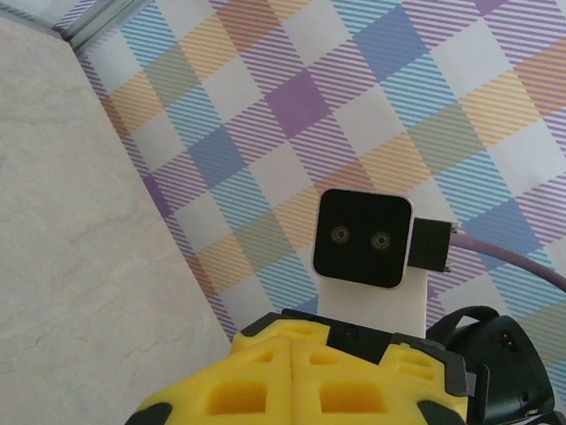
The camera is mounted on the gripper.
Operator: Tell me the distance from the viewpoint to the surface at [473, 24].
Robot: 58.7 centimetres from the camera.
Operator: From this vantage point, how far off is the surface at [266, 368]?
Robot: Around 7.4 centimetres.
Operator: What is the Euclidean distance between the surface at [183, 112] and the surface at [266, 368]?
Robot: Somewhere around 71.4 centimetres.
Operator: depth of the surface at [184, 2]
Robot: Estimated at 70.7 centimetres.
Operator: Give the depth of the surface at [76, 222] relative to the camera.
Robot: I'd say 51.0 centimetres.
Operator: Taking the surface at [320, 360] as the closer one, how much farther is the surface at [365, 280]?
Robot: Estimated 9.1 centimetres.
